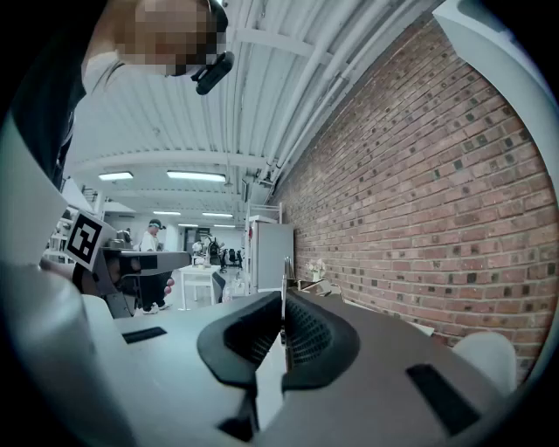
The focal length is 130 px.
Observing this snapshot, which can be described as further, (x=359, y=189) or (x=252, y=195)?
(x=252, y=195)

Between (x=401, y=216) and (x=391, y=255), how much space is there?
0.23 metres

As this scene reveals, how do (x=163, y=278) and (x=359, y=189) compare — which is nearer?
(x=163, y=278)

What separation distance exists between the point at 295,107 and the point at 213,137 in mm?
1652

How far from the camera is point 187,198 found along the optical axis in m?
4.12

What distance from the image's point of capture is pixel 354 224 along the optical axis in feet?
3.08

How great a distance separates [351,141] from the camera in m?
0.96

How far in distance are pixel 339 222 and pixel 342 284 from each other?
53.5 cm

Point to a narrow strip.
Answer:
(283,294)

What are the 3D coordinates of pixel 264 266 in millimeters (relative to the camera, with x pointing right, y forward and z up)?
(-218, 1695, -589)

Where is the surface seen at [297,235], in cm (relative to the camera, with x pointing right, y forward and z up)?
(25.3, 195.5, -19.1)

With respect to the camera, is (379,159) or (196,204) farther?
(196,204)

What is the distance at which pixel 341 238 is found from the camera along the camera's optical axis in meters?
1.07

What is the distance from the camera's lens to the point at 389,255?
0.64m

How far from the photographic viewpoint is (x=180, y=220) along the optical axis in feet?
13.97

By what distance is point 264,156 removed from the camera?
102.24 inches

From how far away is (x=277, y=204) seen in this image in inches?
124.71

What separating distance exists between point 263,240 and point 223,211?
351.1 centimetres
